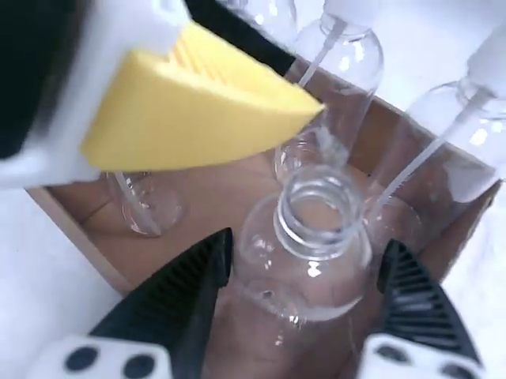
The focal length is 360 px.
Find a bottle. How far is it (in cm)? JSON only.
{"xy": [445, 157], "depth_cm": 12.9}
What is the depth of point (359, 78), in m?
0.139
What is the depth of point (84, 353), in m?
0.072
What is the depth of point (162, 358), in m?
0.072
